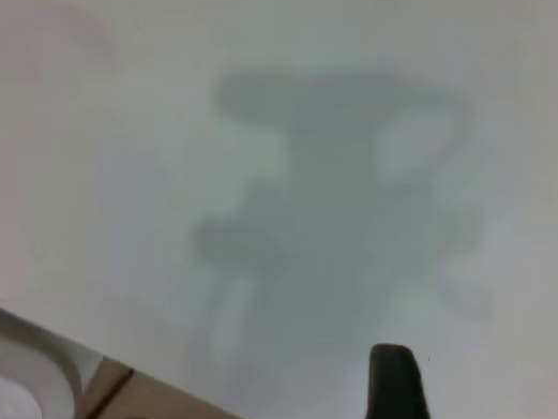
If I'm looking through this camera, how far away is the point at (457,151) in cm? approx. 37 centimeters
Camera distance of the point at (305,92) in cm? approx. 35 centimeters
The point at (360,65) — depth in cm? approx. 35 centimeters
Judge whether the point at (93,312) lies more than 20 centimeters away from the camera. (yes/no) yes
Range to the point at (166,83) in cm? approx. 34 centimeters
